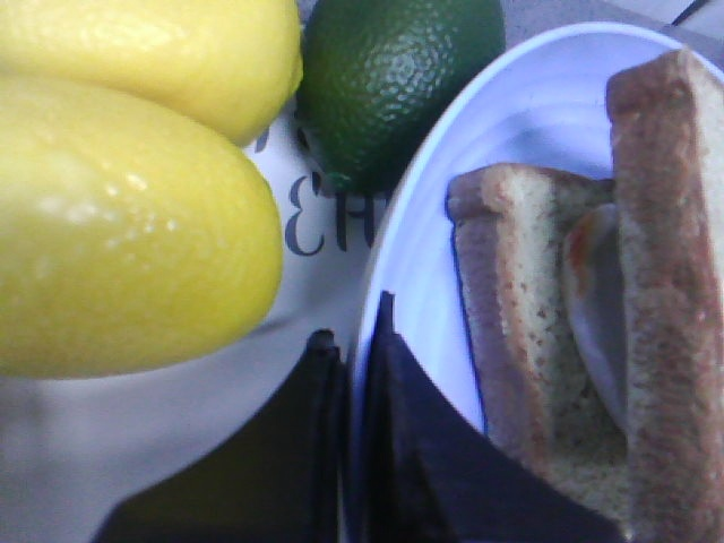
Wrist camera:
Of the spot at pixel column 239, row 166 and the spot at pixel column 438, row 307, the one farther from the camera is the spot at pixel column 438, row 307.
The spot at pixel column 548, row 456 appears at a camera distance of 15 centimeters.
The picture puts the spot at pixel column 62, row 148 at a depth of 9 centimeters.
